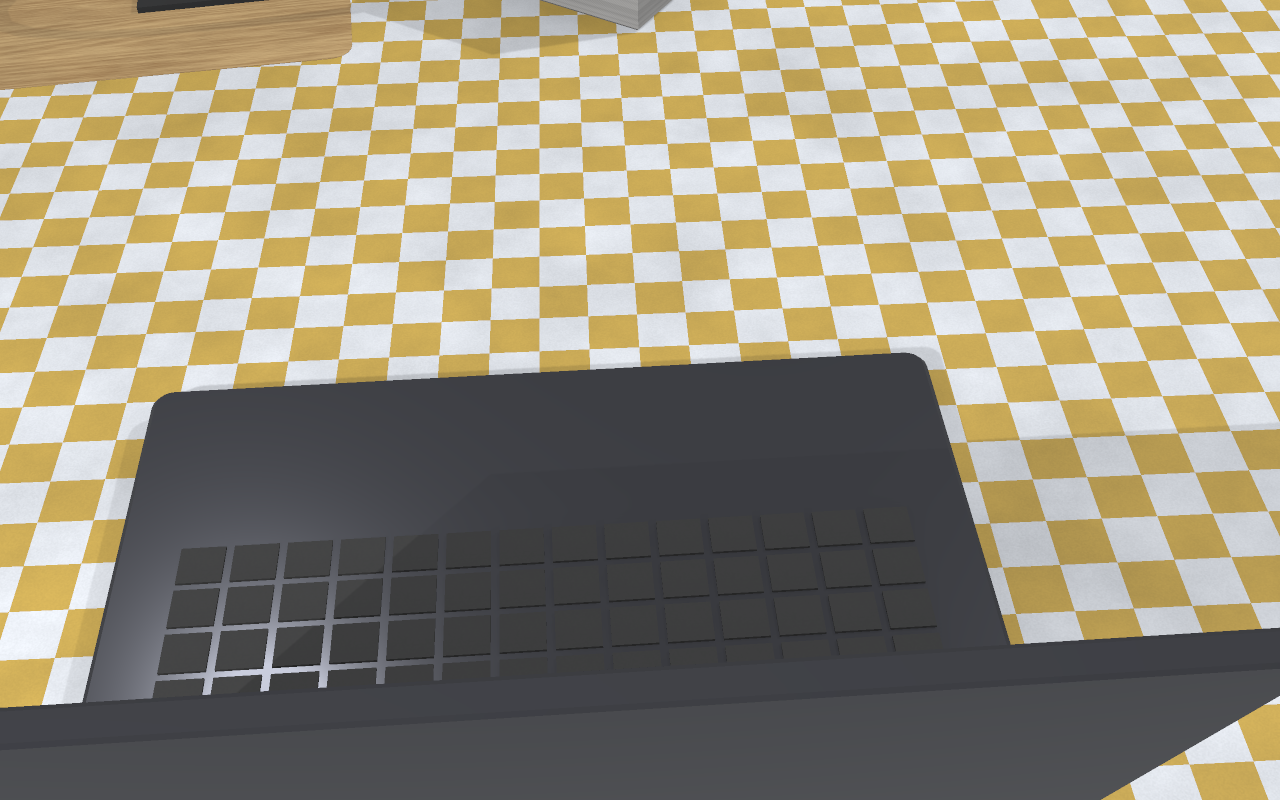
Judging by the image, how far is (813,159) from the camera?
721 mm

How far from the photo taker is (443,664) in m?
0.50

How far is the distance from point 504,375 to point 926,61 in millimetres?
324

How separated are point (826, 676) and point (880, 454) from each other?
0.29 m

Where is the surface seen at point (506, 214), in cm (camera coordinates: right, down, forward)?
(-6.2, -8.7, 69.3)

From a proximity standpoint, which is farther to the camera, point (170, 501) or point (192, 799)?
point (170, 501)

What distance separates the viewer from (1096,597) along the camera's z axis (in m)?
0.53

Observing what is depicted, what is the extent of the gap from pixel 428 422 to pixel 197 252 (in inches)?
6.71

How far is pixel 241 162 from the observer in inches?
28.52

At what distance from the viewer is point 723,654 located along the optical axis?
0.50 metres

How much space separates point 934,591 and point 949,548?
2.1 centimetres

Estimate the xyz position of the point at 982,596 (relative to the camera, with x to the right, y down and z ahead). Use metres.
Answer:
(0.119, 0.068, 0.516)

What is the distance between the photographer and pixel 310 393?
591 millimetres

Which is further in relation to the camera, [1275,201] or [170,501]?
[1275,201]

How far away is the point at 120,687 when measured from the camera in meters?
0.49

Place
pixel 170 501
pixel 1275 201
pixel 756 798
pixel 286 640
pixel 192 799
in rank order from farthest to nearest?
pixel 1275 201 → pixel 170 501 → pixel 286 640 → pixel 756 798 → pixel 192 799

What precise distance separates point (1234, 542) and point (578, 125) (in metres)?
0.37

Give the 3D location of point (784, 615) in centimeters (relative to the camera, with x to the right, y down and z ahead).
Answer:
(5.0, 7.4, 50.9)

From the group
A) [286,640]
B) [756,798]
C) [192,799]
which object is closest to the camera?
[192,799]

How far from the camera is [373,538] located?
0.54 metres

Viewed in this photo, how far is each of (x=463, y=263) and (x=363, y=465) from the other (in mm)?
138

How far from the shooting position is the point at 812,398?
0.59 m
